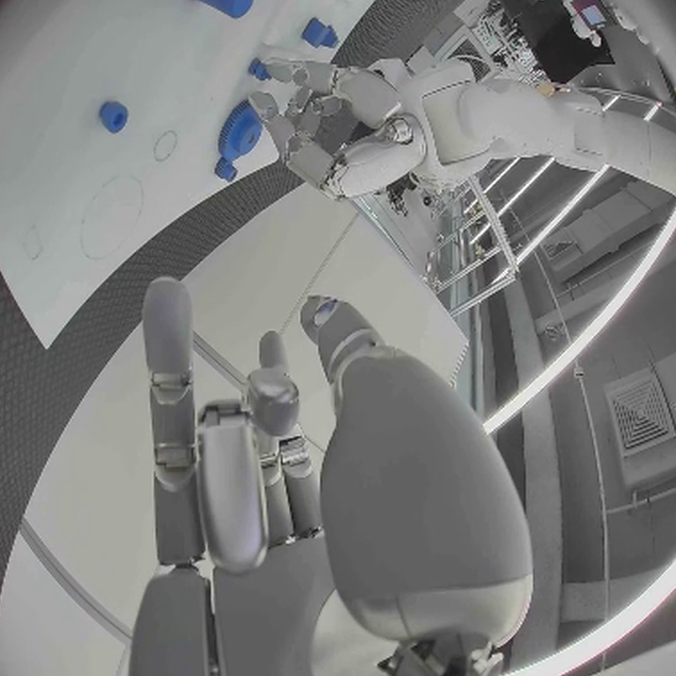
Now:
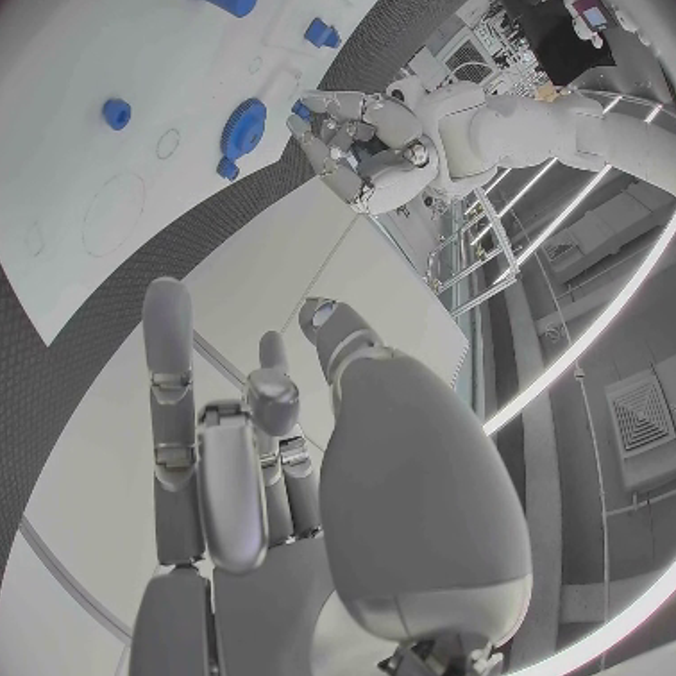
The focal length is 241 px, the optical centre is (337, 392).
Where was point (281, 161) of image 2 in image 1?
[279, 162]
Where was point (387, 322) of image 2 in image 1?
[386, 322]
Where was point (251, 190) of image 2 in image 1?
[249, 190]
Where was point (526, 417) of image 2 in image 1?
[526, 416]
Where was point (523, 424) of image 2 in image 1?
[522, 423]
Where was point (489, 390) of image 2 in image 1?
[488, 389]
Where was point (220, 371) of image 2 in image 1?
[220, 371]
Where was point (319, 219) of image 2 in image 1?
[318, 218]
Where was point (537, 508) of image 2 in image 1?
[537, 507]
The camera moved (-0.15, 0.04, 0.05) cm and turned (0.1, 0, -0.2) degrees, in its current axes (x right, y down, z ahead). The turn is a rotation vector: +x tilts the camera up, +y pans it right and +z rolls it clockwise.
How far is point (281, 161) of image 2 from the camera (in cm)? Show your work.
Same point in image 1: (279, 162)
Lens distortion: too large to triangulate
Estimated depth ≈ 35.2 cm
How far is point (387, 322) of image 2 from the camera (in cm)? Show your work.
Same point in image 1: (386, 322)
Lens distortion: too large to triangulate
Estimated depth ≈ 118.2 cm
